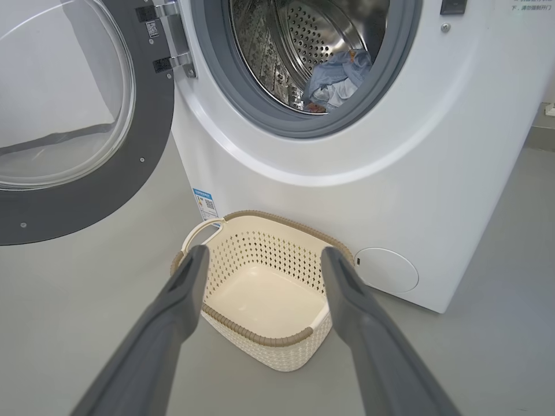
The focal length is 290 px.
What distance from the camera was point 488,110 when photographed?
0.29m

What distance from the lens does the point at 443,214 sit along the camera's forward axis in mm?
379

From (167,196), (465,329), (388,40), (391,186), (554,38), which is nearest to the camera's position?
(554,38)

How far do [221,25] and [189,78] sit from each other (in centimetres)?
10.3

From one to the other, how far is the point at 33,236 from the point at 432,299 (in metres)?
0.62

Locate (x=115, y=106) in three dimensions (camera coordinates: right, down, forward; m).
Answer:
(-0.241, -0.151, 0.403)

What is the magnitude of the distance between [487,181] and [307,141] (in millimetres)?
230

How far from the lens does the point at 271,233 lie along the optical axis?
56.6 centimetres

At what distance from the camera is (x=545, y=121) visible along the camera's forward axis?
847mm

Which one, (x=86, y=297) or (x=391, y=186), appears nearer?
(x=391, y=186)

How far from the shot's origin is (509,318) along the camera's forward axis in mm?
487

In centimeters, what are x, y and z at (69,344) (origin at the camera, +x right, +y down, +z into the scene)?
(-39.9, 26.4, 51.1)

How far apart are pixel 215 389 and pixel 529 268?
0.61 metres

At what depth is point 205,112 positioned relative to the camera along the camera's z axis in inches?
20.45

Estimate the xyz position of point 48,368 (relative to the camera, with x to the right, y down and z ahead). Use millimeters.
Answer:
(-412, 290, 472)

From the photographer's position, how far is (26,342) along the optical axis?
518 millimetres

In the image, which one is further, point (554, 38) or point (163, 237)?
point (163, 237)

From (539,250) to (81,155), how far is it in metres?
0.85

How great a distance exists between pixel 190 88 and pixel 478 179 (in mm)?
457

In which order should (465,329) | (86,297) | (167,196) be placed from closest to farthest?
(465,329) < (86,297) < (167,196)

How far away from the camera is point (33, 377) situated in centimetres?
46.1

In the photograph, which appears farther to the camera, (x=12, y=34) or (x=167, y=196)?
(x=167, y=196)

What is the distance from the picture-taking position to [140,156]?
0.46 metres
